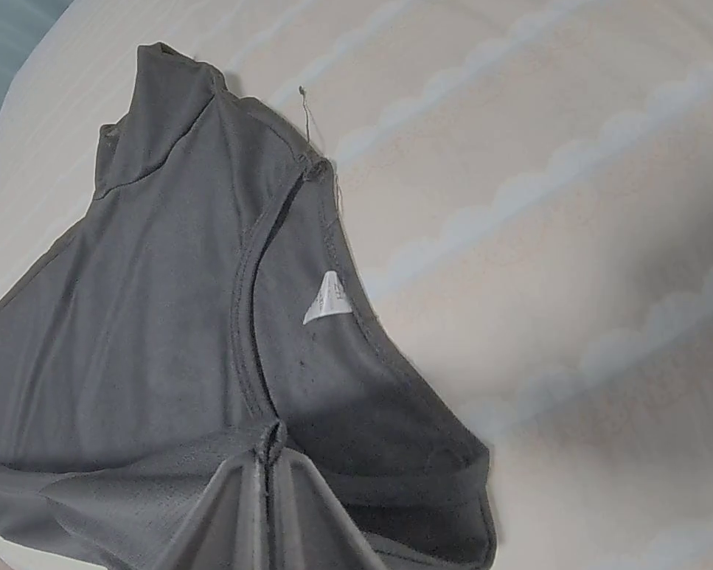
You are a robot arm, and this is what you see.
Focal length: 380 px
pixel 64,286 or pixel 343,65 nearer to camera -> pixel 343,65
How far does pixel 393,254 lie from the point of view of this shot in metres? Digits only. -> 0.186
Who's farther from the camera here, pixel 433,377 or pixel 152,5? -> pixel 152,5
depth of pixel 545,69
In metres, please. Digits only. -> 0.174
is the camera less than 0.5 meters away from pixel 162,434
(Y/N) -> Y
